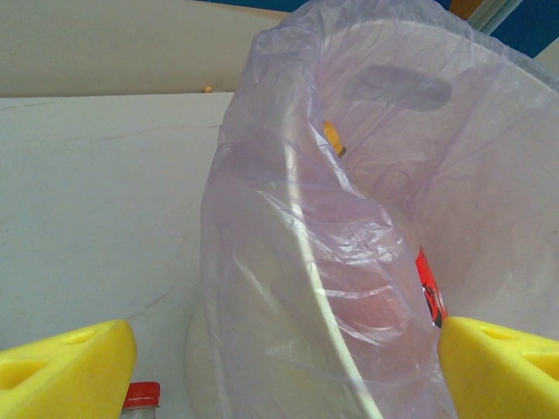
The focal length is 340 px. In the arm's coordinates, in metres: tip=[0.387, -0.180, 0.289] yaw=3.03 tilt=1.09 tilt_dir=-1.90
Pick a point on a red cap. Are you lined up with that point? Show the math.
Red cap: pixel (142, 394)
Going straight down, the gripper lands at: (285, 336)
Error right in the image ≈ -0.025 m
Error up in the image ≈ 0.007 m (as if seen from straight overhead; perspective puts the point's pixel below the landing spot)
Image right, in the arm's axes = (cos(yaw), sin(yaw)) = (cos(3.03), sin(3.03)) = (-0.994, 0.111)
Image up, in the arm's axes = (-sin(yaw), cos(yaw)) = (-0.111, -0.994)
Move = error right · image right + error up · image up = -0.025 · (-0.994, 0.111) + 0.007 · (-0.111, -0.994) = (0.024, -0.010) m
New position = tip + move = (0.387, -0.180) + (0.024, -0.010) = (0.411, -0.190) m
Distance to move = √(0.024² + (-0.010)²) = 0.026 m
Lined up (within 0.02 m)? 0.026 ≥ 0.02, so no
